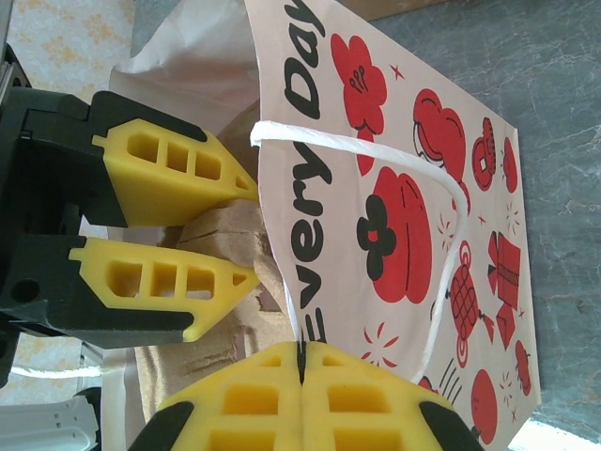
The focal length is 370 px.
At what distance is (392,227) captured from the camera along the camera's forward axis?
0.458 ft

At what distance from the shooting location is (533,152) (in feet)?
0.95

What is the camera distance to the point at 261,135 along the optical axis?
0.308ft

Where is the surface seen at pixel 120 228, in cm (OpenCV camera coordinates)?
(-8.2, 0.3, 16.4)

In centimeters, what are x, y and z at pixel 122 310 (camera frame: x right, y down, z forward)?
(-5.1, 2.5, 10.2)

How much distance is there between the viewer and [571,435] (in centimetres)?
26.8

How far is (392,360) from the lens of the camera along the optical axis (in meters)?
0.13

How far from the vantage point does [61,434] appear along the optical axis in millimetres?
402

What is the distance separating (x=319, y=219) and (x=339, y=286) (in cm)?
2.2

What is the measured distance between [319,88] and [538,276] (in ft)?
0.85

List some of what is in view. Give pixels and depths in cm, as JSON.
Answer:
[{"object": "carrier", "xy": [230, 240], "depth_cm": 12.6}]

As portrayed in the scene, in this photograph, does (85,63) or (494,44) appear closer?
(494,44)

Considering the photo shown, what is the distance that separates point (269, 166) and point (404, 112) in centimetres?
8.3

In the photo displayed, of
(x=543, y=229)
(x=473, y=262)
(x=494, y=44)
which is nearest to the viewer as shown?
(x=473, y=262)

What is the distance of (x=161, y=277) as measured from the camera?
0.386 feet

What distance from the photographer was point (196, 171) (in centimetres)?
14.1

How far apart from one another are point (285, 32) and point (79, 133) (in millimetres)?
70

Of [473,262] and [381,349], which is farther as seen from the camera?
[473,262]
